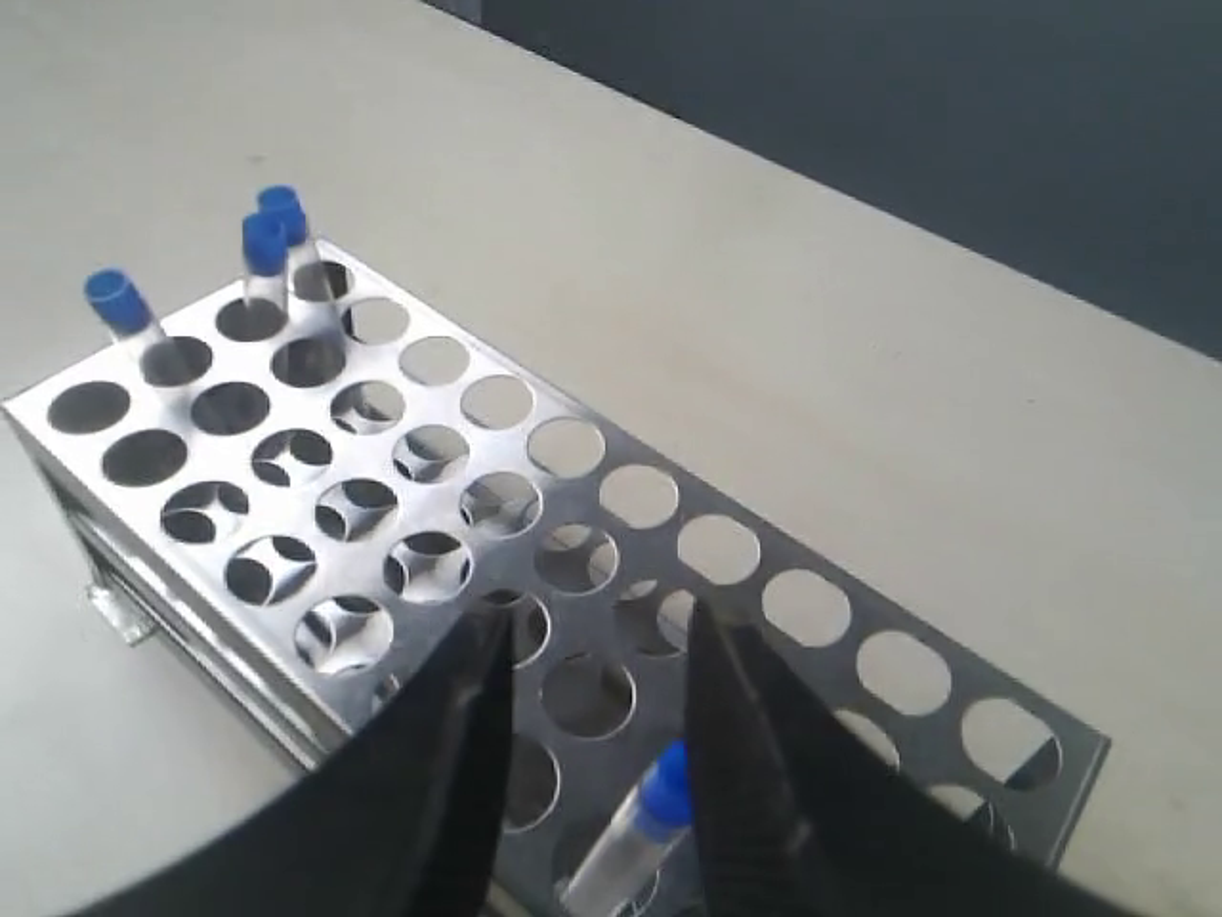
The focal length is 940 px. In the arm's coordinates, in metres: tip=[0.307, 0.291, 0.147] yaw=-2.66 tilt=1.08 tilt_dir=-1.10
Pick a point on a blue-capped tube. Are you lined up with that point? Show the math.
Blue-capped tube: pixel (652, 822)
Where the gripper would land, going straight down: (581, 873)
Error right in the image ~ 0.011 m
Error up in the image ~ 0.001 m
Image right, in the arm's axes = (cos(yaw), sin(yaw)) = (cos(-2.66), sin(-2.66)) = (-0.886, -0.463)
Image up, in the arm's axes = (-sin(yaw), cos(yaw)) = (0.463, -0.886)
Move = error right * image right + error up * image up = 0.011 * (-0.886, -0.463) + 0.001 * (0.463, -0.886) = (-0.009, -0.006) m
New position = tip + move = (0.307, 0.291) + (-0.009, -0.006) = (0.298, 0.285) m
Length of the move = sqrt((-0.009)**2 + (-0.006)**2) = 0.011 m
Lined up (within 0.02 m)? 0.011 < 0.02, so yes
